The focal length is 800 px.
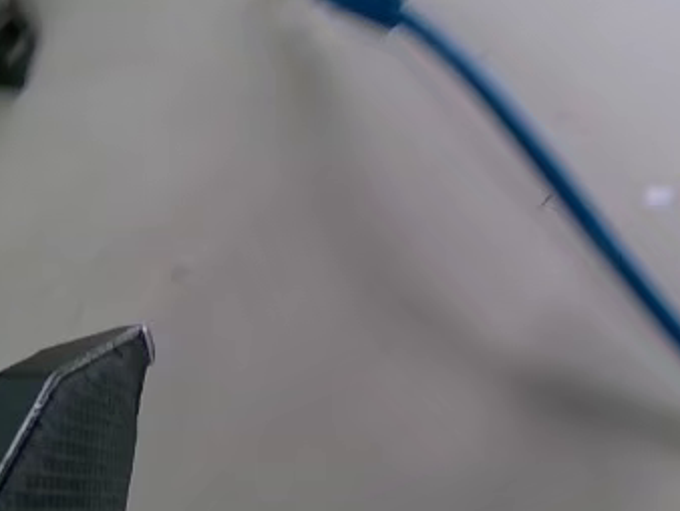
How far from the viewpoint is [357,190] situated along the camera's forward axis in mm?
176

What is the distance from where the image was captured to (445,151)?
0.593ft

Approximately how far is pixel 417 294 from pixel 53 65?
10.6 centimetres

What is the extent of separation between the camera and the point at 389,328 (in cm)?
15.7

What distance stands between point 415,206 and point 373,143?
19 mm

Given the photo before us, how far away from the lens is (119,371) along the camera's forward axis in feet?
0.30

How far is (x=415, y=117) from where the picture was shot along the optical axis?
0.19 metres

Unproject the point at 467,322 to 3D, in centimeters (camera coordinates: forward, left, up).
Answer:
(15.7, -2.5, -1.4)

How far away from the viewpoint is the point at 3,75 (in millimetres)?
188

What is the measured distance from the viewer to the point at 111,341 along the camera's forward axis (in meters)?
0.09

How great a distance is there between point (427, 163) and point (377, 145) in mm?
12

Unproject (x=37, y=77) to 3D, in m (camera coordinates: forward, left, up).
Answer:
(0.193, 0.072, 0.042)

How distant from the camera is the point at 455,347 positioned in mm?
154

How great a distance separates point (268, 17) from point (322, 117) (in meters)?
0.04

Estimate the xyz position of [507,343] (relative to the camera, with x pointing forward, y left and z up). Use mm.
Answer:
(154, -33, -17)

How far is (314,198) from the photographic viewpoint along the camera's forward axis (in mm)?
175
